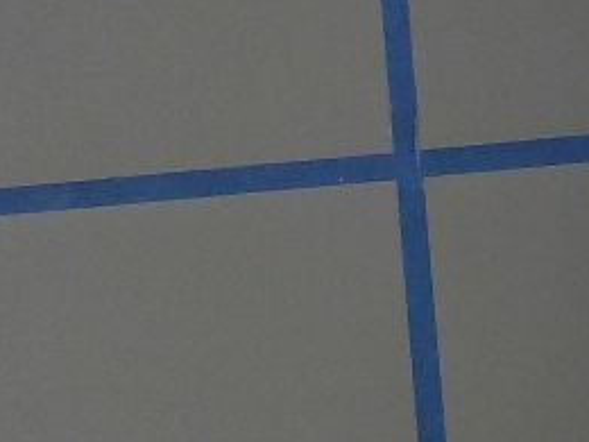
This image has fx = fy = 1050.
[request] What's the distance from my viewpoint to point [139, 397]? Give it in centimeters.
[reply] about 38.1 cm
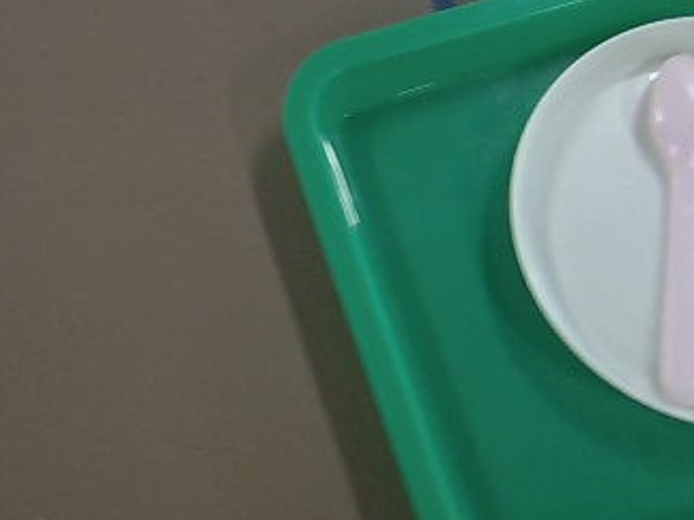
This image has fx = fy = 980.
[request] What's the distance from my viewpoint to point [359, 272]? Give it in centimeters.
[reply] about 42.5 cm
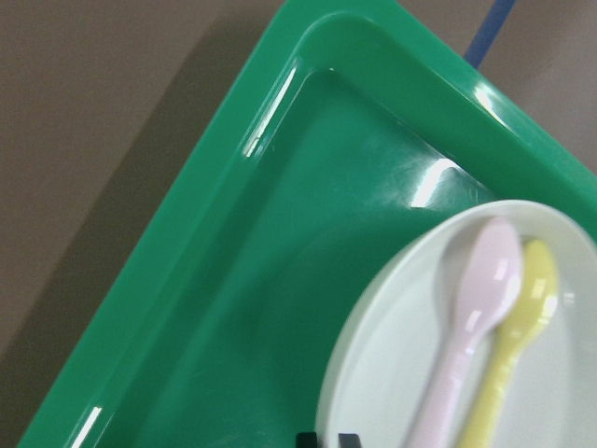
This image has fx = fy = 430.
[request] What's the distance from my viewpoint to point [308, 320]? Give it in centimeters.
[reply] about 19.4 cm
